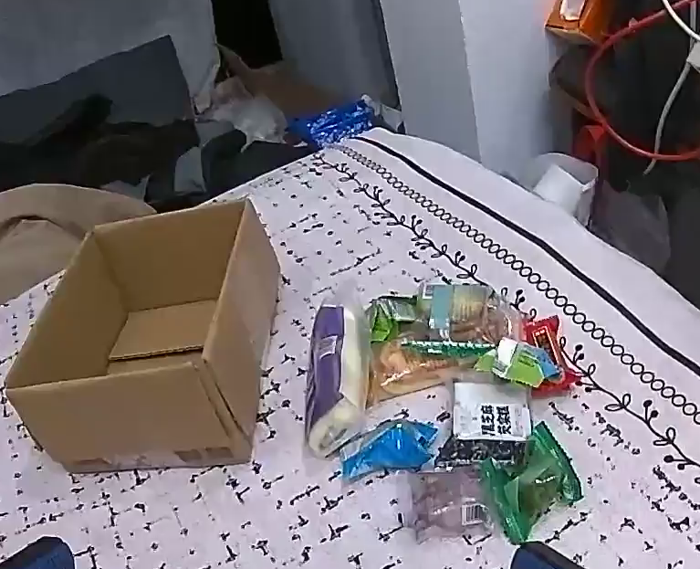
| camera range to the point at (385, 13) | 116.1 cm. |
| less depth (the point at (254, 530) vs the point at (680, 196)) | The point at (254, 530). |
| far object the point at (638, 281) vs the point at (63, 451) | The point at (638, 281). |
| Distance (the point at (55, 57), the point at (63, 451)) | 178.7 cm. |
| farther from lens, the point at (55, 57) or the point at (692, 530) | The point at (55, 57). |
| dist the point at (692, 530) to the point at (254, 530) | 26.7 cm. |
